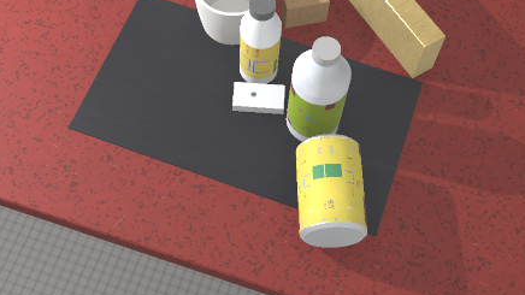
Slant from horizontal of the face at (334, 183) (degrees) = 1
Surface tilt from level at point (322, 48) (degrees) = 1
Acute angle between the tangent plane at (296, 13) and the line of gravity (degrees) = 1
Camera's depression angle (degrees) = 64
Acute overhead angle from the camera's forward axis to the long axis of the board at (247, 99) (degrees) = 89
